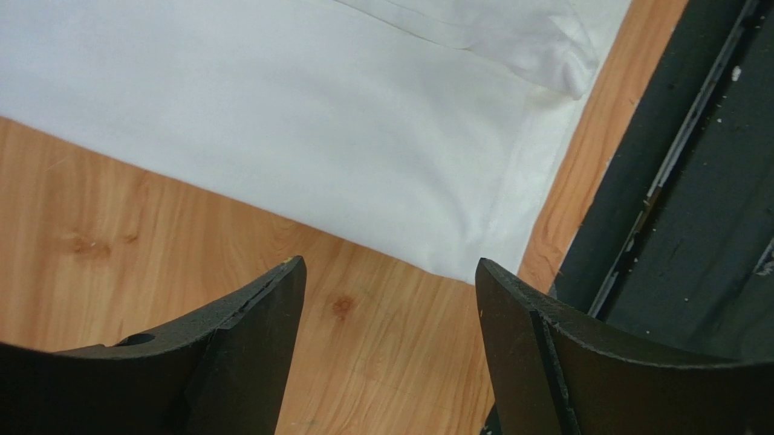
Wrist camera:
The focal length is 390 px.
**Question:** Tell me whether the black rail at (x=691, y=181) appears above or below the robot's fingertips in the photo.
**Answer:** above

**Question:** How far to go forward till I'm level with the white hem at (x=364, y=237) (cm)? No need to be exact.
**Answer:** 6 cm

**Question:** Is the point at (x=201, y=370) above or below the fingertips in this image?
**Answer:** below

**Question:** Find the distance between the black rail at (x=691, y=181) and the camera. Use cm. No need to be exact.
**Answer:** 22 cm

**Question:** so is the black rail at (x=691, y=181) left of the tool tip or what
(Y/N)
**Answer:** N

